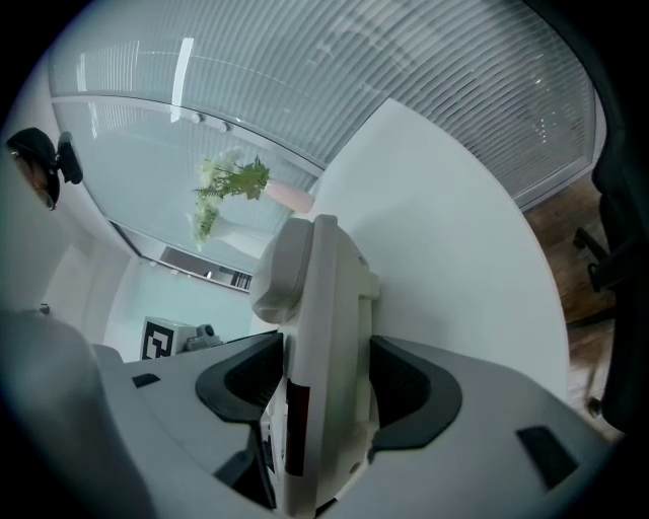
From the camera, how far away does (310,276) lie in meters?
0.081

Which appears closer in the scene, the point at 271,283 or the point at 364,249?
the point at 271,283

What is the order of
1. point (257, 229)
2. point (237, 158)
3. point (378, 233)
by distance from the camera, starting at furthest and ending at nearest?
point (257, 229) → point (237, 158) → point (378, 233)

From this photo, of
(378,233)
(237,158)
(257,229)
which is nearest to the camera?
(378,233)

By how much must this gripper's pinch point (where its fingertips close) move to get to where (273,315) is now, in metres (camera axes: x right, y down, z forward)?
(-0.032, -0.010, 0.000)

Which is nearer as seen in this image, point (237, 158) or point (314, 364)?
point (314, 364)

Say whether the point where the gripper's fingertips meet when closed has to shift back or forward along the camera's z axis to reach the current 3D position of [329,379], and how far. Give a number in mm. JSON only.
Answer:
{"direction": "back", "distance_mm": 42}

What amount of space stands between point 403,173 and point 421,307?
13.3 cm

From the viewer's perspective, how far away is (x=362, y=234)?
17.0 centimetres

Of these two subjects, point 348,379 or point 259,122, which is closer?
point 348,379

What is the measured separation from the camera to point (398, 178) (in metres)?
0.145

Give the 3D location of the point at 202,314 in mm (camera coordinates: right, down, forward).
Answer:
(-1346, 624, 1348)

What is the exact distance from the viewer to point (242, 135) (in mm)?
338

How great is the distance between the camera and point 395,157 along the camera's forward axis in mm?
156

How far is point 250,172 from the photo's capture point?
31.2cm

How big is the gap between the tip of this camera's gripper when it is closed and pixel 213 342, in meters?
0.183

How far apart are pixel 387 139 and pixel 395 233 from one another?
16.3 centimetres

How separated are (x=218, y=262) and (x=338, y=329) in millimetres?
1213

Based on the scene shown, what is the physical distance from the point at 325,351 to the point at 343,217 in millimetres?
191

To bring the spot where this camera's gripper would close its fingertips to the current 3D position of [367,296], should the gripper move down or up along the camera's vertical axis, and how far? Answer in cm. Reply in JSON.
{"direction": "up", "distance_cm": 2.6}

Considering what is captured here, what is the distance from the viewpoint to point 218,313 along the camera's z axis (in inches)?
56.85

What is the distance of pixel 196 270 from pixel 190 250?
814 millimetres

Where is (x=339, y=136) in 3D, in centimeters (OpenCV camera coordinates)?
(3.7, -33.3, 35.5)

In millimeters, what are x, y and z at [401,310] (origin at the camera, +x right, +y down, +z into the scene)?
(53, 37, 98)

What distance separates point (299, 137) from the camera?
1.192 feet

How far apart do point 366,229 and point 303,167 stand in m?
0.375

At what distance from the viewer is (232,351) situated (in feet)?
0.215
